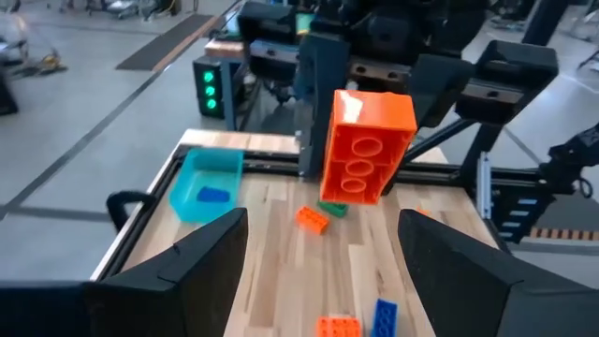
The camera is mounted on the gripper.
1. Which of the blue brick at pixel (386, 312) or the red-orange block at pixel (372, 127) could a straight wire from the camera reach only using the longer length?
The blue brick
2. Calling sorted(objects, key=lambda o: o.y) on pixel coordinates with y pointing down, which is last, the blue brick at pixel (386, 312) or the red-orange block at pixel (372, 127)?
The blue brick
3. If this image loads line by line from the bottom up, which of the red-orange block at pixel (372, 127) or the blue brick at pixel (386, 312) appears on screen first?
The blue brick
